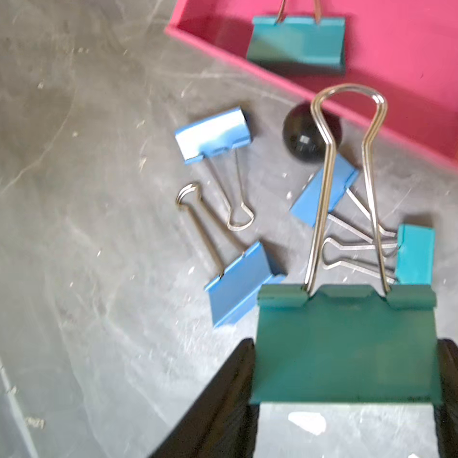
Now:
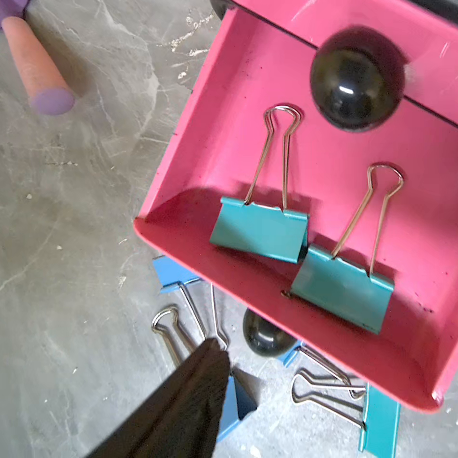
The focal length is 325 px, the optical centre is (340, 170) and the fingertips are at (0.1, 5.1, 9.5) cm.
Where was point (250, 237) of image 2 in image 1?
[287, 49]
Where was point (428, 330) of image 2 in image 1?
out of view
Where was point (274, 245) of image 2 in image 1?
[313, 51]
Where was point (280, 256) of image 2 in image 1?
[321, 58]
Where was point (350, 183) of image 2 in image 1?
out of view
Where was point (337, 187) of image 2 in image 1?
out of view
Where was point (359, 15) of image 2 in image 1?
out of view
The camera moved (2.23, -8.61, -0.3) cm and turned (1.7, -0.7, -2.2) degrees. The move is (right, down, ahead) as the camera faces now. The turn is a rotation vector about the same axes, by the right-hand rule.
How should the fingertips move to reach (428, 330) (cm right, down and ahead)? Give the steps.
In image 1: out of view, so can't triangulate
Depth ≈ 17.3 cm
Right of the camera ≈ 4.7 cm
Down from the camera ≈ 7.9 cm
Offset = (right, down, depth) - fingertips = (4.7, 7.9, 17.3) - (0.1, 5.1, 9.5) = (4.6, 2.8, 7.8) cm
Between the fingers? no
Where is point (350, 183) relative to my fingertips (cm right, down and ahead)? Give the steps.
In image 1: out of view, so can't triangulate
Depth ≈ 18.4 cm
Right of the camera = (x - centre x) · depth / focal length = (350 - 340) · 18.4 / 325 = 0.6 cm
Down from the camera = (y - centre y) · depth / focal length = (183 - 170) · 18.4 / 325 = 0.7 cm
Offset = (right, down, depth) - fingertips = (0.6, 0.7, 18.4) - (0.1, 5.1, 9.5) = (0.5, -4.4, 8.9) cm
Between the fingers? no
